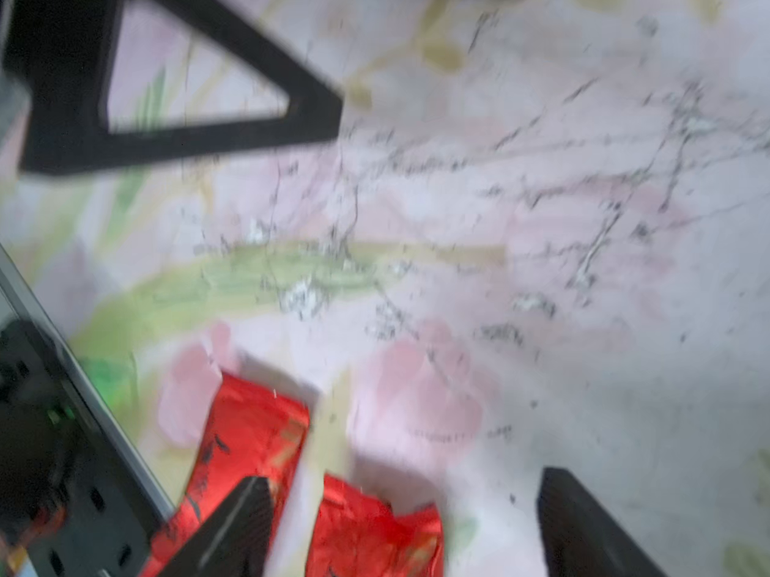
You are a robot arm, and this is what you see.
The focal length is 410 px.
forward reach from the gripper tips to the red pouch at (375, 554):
0.030 m
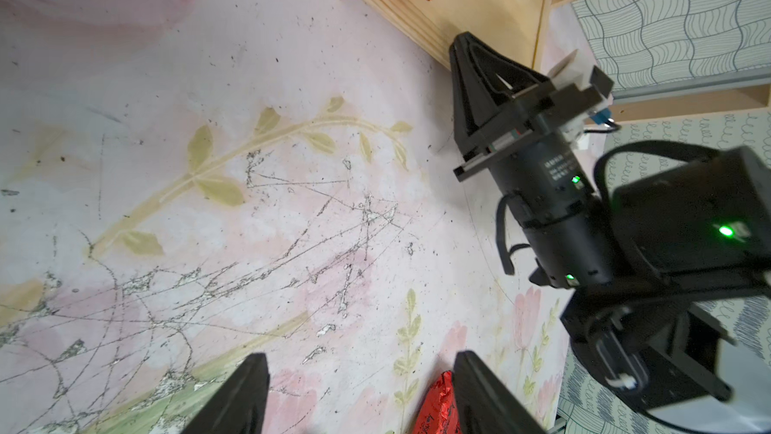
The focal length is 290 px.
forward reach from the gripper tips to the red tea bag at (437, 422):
0.111 m
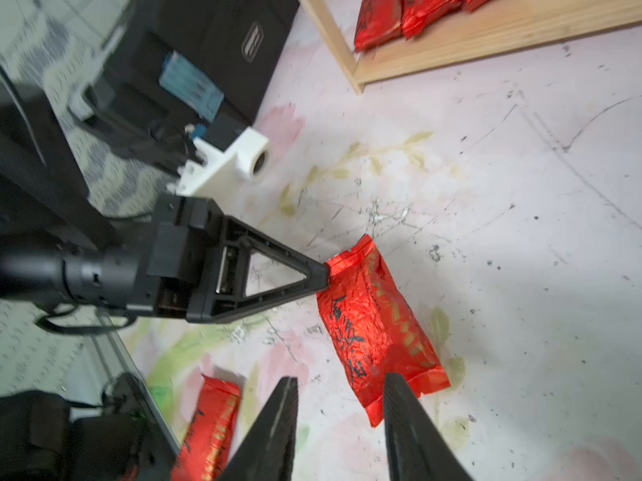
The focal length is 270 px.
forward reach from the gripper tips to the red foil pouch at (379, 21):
0.285 m
